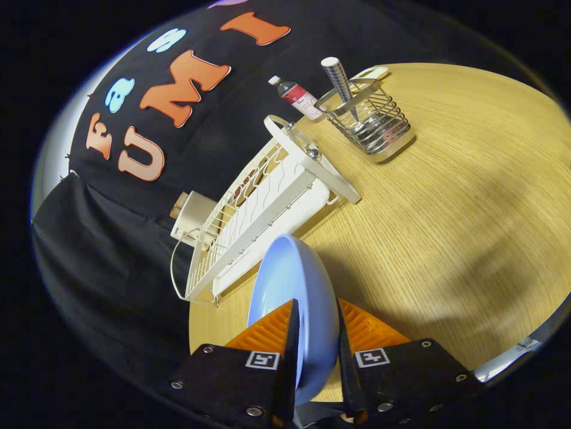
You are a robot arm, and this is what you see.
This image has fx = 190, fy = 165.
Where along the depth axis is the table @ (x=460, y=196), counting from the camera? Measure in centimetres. 12 cm.
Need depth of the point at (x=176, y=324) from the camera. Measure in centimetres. 75 cm.
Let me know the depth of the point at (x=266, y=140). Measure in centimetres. 73 cm.
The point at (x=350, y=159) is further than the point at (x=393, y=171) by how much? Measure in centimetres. 8 cm.
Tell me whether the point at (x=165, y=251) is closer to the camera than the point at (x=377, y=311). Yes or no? No.
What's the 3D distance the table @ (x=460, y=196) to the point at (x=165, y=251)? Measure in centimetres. 117 cm.
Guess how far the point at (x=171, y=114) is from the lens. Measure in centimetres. 59 cm.
